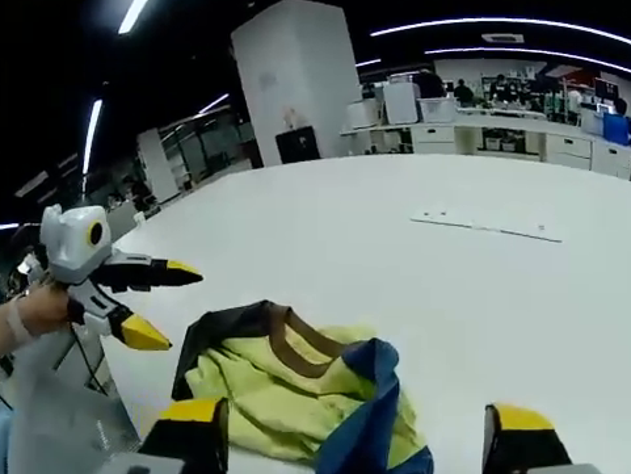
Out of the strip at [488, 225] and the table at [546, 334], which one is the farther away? strip
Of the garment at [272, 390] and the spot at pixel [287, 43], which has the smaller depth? garment at [272, 390]
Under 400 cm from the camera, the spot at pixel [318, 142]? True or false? True
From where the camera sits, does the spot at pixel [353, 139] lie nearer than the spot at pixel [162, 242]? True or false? False
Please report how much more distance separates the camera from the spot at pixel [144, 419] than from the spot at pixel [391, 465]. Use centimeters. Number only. 11.5
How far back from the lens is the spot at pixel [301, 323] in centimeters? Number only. 29.8
